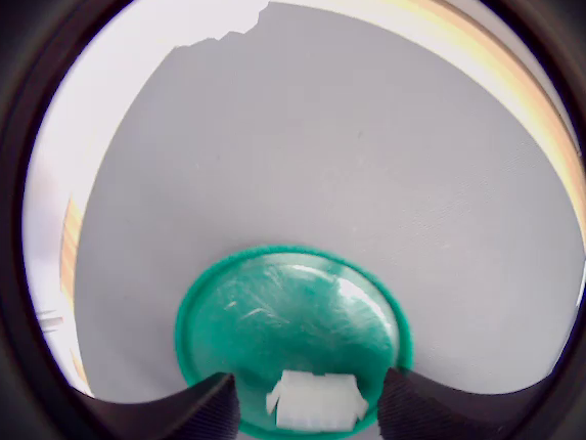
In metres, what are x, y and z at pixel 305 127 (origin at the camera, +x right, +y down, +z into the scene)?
(0.004, -0.032, 0.096)

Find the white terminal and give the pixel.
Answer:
[317,401]

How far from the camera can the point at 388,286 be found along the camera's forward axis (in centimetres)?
8.9

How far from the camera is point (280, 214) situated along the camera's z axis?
0.10m

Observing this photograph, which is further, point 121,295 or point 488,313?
point 121,295

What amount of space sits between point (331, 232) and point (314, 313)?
0.03 meters

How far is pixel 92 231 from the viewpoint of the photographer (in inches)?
4.31

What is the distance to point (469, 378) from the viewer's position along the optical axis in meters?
0.08

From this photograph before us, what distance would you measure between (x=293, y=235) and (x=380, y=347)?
0.159 ft

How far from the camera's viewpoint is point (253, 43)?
0.334 ft

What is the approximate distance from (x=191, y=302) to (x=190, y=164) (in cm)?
5.1

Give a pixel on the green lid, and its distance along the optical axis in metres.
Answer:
(283, 308), 0.090 metres

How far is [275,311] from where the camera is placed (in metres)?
0.09

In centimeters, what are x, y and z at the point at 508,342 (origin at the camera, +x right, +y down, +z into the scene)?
(10.0, 5.7, 7.8)

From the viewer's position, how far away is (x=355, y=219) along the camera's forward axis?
0.09 metres

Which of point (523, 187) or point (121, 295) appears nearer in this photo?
point (523, 187)

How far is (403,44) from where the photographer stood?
0.304 ft

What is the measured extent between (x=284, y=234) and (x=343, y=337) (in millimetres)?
39
